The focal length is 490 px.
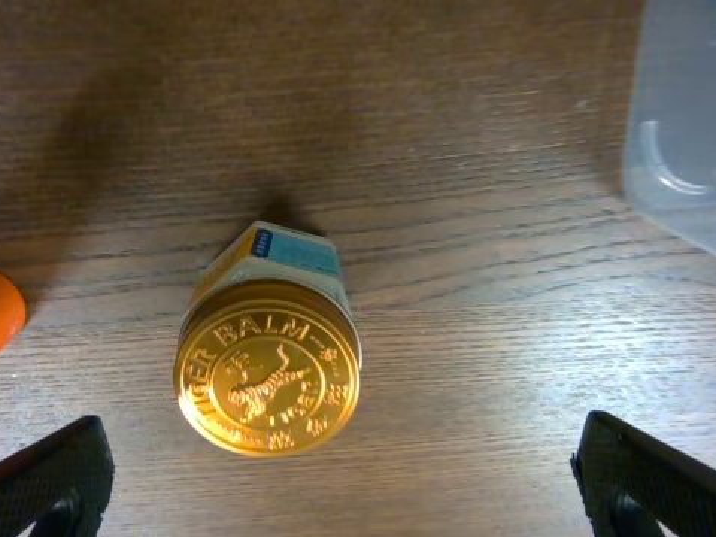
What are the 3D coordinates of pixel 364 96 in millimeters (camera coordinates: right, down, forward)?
(2, -46, 130)

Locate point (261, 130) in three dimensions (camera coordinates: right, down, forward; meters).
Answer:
(-0.026, -0.037, 0.130)

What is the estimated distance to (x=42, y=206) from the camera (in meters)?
0.132

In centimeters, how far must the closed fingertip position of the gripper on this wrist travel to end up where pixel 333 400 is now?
0.9

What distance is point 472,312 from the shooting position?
0.157 metres

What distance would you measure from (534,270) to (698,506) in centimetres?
9.4

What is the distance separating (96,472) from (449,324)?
0.350 feet

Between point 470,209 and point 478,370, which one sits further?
point 478,370

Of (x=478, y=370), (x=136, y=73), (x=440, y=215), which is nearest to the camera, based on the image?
(x=136, y=73)

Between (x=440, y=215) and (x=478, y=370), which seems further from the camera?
(x=478, y=370)

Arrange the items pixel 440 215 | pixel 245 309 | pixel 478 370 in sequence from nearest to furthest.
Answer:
pixel 245 309 → pixel 440 215 → pixel 478 370

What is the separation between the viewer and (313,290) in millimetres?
103

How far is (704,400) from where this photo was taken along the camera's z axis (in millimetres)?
180

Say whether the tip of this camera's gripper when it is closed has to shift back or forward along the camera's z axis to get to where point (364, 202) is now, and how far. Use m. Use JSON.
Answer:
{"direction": "forward", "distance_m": 0.045}

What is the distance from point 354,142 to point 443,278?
0.050 metres

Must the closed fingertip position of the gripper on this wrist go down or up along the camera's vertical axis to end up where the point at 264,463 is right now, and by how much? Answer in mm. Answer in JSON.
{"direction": "down", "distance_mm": 36}

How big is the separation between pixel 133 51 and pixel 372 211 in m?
0.075

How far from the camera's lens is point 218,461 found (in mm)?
171

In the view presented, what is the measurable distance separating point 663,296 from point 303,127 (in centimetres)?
12.9

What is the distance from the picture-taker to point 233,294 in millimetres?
97

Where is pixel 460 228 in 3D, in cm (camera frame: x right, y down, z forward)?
(3.1, -1.2, 14.6)

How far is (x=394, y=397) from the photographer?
167mm

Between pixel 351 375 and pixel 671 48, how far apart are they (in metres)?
0.123

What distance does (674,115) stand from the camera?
5.43 inches

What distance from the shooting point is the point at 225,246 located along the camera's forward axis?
142mm

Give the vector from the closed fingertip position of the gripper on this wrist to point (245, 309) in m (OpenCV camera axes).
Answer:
(-0.019, -0.026, -0.002)

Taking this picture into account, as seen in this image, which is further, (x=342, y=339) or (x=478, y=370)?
(x=478, y=370)
